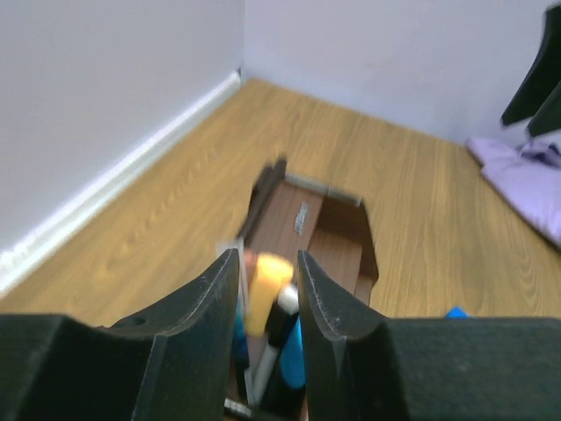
At what distance from the camera does the spot at x=361, y=379 appear? (in centimetres) 4.4
What distance separates the spot at x=22, y=123 from the camera? (in centimetres) 32.3
So how far away from us is the spot at x=540, y=197 in this picture? (in centimetres) 52.2
What's the depth of the spot at x=238, y=16 in this frame? (in centimetres) 64.8
Does the spot at x=349, y=115 sit beyond the 160 centimeters mark from the camera? Reply YES or NO. NO
Which is at a greater distance from the camera, the spot at x=288, y=403 or the spot at x=505, y=217? spot at x=505, y=217
